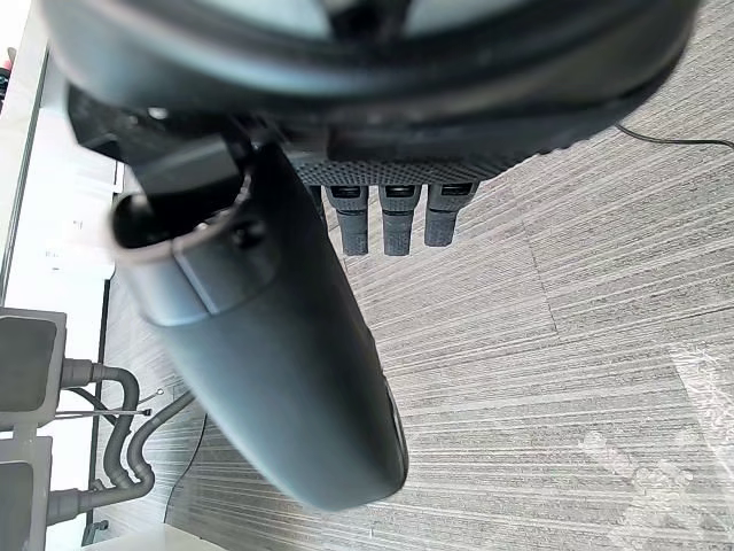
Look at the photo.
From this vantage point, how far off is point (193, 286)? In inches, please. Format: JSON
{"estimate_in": 2}
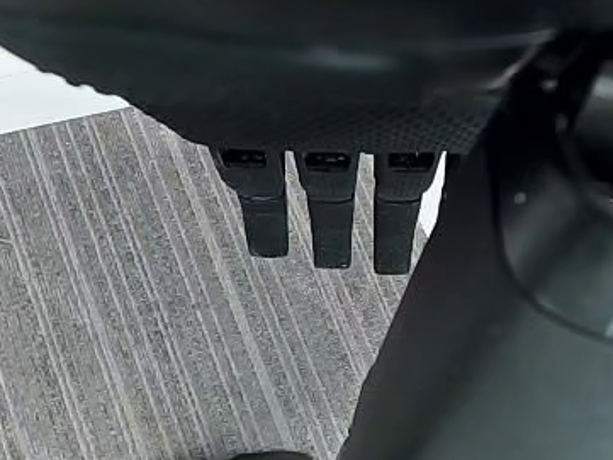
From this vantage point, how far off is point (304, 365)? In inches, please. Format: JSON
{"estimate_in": 23}
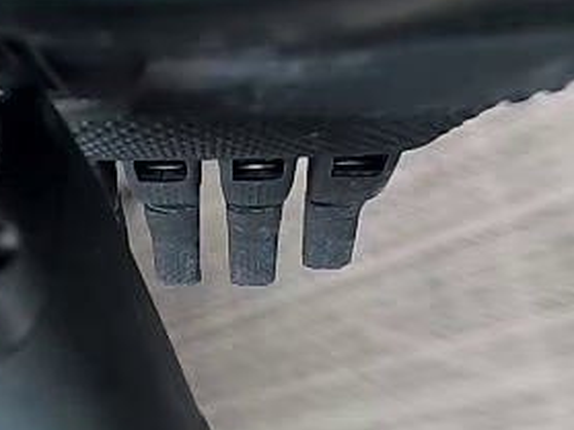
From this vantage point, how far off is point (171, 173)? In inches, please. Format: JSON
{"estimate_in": 5}
